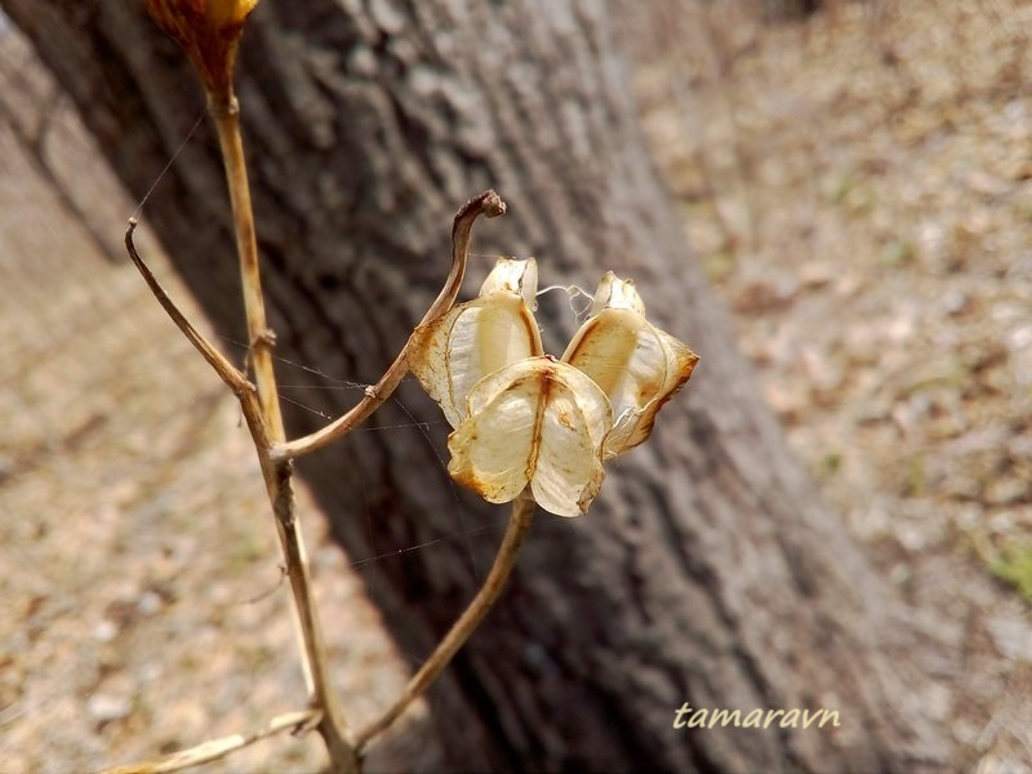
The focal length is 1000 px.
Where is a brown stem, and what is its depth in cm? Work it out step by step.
Position in the image: (247, 257)
Opposite edges: (226, 97), (275, 440)
Apparent size = √((275 − 226)² + (440 − 97)²) = 346 px
Physical size ≈ 4.3 cm
Distance from the camera = focal length × physical size ÷ apparent size = 1000 × 4.3 ÷ 346 = 12.4 cm
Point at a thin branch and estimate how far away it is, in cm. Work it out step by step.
Position in the image: (400, 361)
Opposite edges: (281, 459), (501, 199)
Apparent size = √((501 − 281)² + (459 − 199)²) = 341 px
Physical size ≈ 3.5 cm
Distance from the camera = focal length × physical size ÷ apparent size = 1000 × 3.5 ÷ 341 = 10.3 cm
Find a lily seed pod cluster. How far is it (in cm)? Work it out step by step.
Position in the image: (543, 390)
Opposite edges: (430, 395), (690, 374)
Apparent size = √((690 − 430)² + (395 − 374)²) = 261 px
Physical size ≈ 2.8 cm
Distance from the camera = focal length × physical size ÷ apparent size = 1000 × 2.8 ÷ 261 = 10.7 cm
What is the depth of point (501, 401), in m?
0.105
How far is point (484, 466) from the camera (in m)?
0.106
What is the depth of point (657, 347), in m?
0.112
